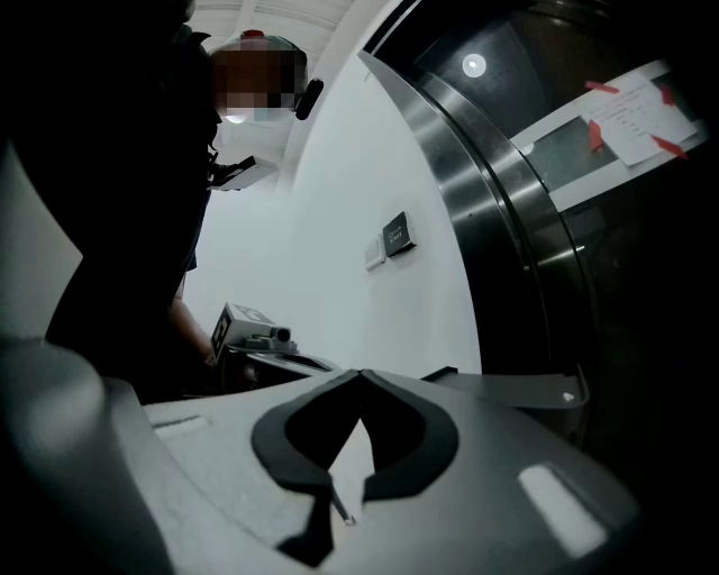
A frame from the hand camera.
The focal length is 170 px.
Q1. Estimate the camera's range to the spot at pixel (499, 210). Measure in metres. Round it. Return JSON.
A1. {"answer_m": 0.18}

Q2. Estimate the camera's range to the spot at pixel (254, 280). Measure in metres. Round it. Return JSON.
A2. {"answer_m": 2.01}

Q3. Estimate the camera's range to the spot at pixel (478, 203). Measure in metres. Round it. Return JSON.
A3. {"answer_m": 0.20}

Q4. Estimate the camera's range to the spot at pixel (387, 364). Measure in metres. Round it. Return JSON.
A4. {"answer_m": 0.41}

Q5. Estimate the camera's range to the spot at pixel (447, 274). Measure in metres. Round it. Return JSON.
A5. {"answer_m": 0.29}

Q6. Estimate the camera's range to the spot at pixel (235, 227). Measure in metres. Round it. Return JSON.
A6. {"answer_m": 2.05}

